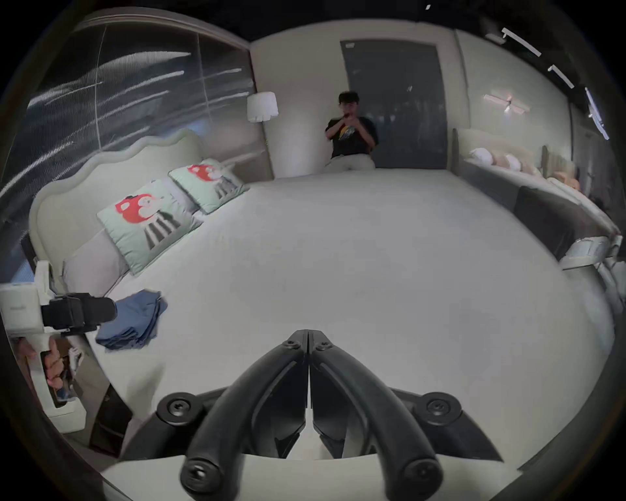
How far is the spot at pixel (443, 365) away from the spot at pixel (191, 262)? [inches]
26.6 inches

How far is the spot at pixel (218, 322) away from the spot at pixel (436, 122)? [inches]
129.7 inches

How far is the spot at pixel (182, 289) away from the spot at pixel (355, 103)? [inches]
78.3 inches

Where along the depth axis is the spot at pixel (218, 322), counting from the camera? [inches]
12.3 inches

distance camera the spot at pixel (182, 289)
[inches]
16.1 inches

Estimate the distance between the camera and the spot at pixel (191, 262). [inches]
20.4 inches

